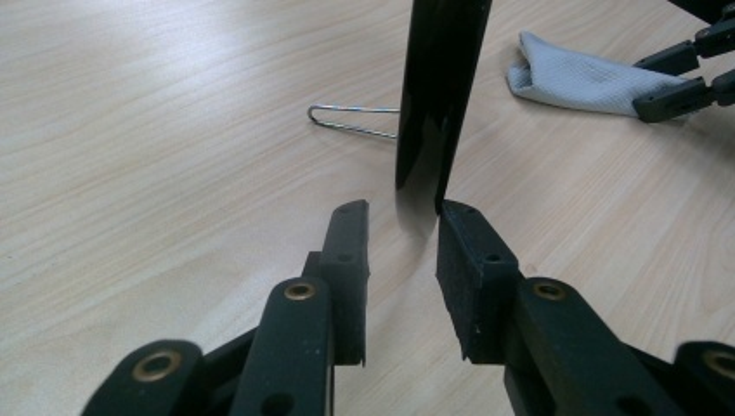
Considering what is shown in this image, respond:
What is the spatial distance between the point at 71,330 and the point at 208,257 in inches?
2.26

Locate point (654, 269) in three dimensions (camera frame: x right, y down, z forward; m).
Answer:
(0.164, 0.035, 0.214)

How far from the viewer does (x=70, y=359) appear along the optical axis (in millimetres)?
144

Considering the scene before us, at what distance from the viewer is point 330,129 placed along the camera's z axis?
0.228 m

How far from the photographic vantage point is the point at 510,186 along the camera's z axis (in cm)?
22.8

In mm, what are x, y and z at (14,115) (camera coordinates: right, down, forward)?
(-185, -49, 196)

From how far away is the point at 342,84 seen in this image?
250 mm

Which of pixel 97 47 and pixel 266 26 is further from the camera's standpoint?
pixel 266 26

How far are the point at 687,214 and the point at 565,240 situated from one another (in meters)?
0.099

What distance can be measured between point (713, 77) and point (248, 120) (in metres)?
0.404

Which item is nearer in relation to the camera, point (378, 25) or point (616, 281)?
point (616, 281)

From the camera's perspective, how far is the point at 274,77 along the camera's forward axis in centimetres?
24.3

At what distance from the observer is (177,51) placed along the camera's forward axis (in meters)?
0.241

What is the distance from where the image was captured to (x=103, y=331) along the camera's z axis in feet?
0.495

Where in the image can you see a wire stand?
(352, 122)

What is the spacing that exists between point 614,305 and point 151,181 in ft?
0.814

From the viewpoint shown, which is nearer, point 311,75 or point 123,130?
point 123,130

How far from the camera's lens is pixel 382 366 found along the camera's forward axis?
162mm
